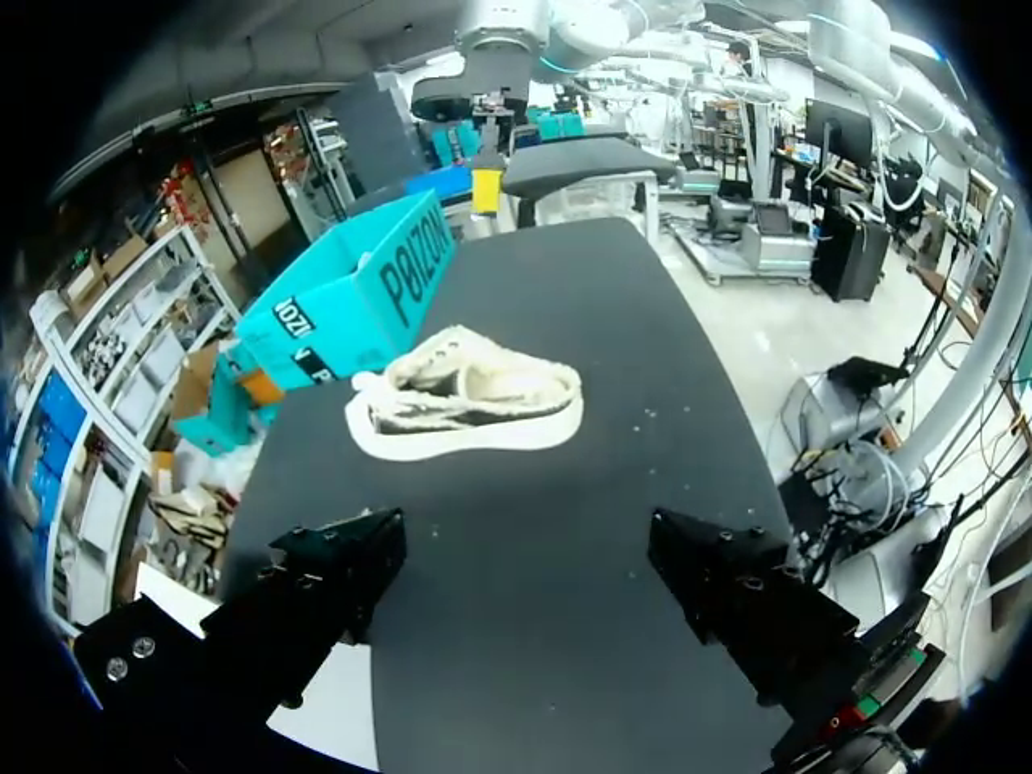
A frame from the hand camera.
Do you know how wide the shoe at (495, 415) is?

0.123 m

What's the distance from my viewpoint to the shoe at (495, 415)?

0.307 m

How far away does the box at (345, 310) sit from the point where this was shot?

0.389 m

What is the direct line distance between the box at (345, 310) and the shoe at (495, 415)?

0.257 m

